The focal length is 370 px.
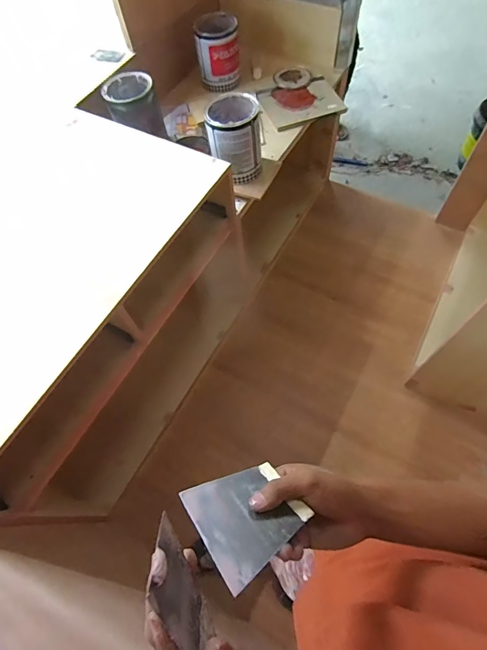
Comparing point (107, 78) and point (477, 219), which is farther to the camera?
point (477, 219)

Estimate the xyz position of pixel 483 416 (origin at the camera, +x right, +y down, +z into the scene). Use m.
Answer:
(0.931, 0.356, 1.428)

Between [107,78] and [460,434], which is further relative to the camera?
[460,434]

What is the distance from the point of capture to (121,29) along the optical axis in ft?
4.238

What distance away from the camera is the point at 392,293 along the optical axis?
1.776 m

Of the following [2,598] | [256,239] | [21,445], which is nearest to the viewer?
[2,598]

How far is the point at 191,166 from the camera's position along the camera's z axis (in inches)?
40.80

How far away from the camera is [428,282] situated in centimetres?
176.2

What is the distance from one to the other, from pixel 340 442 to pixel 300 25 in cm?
167.1

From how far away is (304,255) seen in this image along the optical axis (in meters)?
1.839

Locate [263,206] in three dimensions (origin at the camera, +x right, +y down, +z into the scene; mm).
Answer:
(91, -555, 1723)

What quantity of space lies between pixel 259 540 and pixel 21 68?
1.851m

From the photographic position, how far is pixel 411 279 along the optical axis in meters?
1.794

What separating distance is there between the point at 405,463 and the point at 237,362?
0.752 m

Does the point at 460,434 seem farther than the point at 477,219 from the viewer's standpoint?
No

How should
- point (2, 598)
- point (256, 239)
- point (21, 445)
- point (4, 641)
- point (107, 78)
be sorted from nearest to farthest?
point (4, 641) → point (2, 598) → point (21, 445) → point (107, 78) → point (256, 239)

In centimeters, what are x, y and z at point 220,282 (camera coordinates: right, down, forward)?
(-10.0, -18.7, 162.1)

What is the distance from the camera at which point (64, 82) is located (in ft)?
4.152

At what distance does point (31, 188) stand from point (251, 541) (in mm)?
1120

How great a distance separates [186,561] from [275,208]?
164.5cm

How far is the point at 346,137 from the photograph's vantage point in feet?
7.867

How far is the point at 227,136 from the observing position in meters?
1.089

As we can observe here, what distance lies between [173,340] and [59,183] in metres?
0.717
